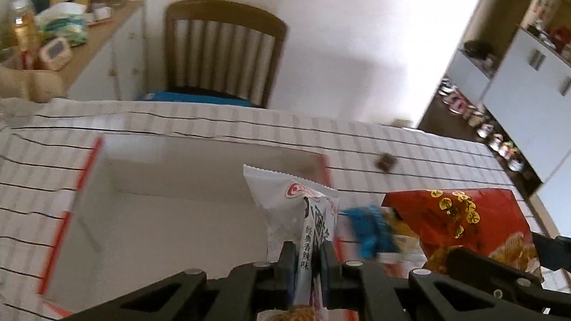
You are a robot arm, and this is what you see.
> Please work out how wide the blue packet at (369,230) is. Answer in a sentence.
To grasp the blue packet at (369,230), the gripper must open about 5 centimetres.
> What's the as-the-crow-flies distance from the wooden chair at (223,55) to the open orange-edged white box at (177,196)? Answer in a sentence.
A straight line from the wooden chair at (223,55) to the open orange-edged white box at (177,196) would be 79 centimetres long.
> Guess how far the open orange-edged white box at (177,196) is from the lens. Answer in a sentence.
In camera coordinates, the open orange-edged white box at (177,196) has a depth of 38 centimetres.
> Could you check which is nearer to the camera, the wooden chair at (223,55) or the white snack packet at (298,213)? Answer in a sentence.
In this photo, of the wooden chair at (223,55) and the white snack packet at (298,213), the one closer to the camera is the white snack packet.
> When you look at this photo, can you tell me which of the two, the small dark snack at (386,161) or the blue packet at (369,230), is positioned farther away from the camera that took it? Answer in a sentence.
When the small dark snack at (386,161) and the blue packet at (369,230) are compared by camera distance, the farther is the small dark snack.
